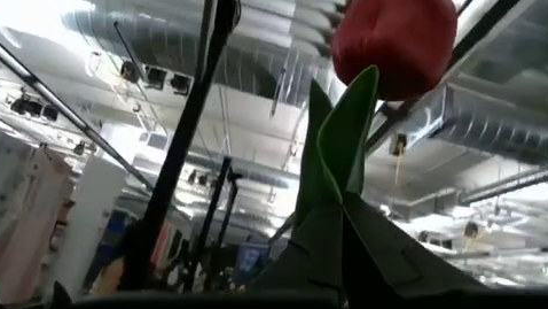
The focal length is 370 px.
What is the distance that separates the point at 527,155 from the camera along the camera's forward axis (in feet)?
9.756

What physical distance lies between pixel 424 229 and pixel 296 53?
14.082ft

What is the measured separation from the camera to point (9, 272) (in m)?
2.919

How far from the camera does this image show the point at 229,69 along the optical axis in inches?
114.01

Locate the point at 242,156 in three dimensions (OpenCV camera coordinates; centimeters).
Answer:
(-45.6, 3.2, 552.7)

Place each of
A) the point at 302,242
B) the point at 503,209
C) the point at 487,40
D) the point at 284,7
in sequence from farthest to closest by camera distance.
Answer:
the point at 503,209
the point at 284,7
the point at 487,40
the point at 302,242

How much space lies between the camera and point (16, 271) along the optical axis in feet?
9.943

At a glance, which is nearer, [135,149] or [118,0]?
[118,0]

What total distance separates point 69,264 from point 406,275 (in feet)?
19.863

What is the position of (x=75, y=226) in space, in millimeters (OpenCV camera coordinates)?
(-2737, 995, 5292)

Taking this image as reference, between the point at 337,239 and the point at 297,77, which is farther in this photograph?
the point at 297,77

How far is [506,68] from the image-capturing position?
1.951 m

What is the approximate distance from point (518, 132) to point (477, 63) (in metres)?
1.260

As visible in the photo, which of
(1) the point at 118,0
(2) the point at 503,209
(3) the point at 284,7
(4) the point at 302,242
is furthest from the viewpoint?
(2) the point at 503,209

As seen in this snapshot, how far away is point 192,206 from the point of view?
5778mm

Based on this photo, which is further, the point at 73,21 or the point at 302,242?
the point at 73,21

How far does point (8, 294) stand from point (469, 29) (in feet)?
11.684

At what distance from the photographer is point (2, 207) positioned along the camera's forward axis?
2788 millimetres

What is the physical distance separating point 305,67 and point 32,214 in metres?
2.447

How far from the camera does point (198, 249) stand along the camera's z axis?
2.182m

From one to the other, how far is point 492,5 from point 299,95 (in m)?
1.757

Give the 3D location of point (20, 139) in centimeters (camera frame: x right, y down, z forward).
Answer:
(-186.3, -11.0, 282.6)

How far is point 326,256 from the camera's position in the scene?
0.068m
